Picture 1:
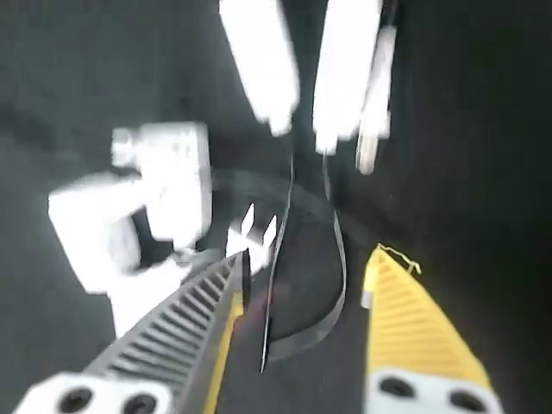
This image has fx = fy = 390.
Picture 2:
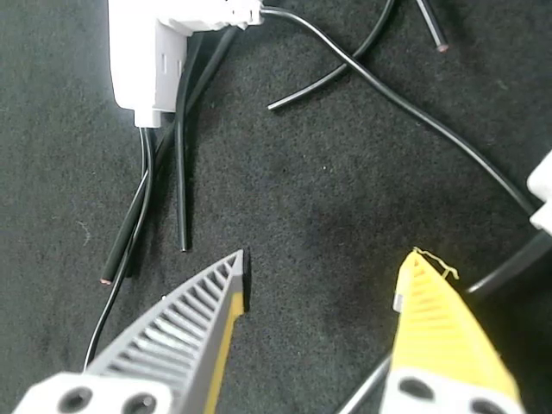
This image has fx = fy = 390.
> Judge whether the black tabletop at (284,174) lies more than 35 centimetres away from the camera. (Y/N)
N
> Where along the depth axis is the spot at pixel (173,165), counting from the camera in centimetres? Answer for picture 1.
approximately 18.7 centimetres
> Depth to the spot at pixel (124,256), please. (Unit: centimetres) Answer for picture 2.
approximately 18.1 centimetres
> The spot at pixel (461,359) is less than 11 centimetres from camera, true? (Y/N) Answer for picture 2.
Y
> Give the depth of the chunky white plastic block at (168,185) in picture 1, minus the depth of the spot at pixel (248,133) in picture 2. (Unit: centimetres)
2.7 centimetres
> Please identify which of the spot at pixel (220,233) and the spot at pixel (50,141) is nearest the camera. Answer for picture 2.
the spot at pixel (220,233)
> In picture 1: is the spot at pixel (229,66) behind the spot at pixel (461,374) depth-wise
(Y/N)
Y
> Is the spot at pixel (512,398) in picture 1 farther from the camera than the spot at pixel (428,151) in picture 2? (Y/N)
Y
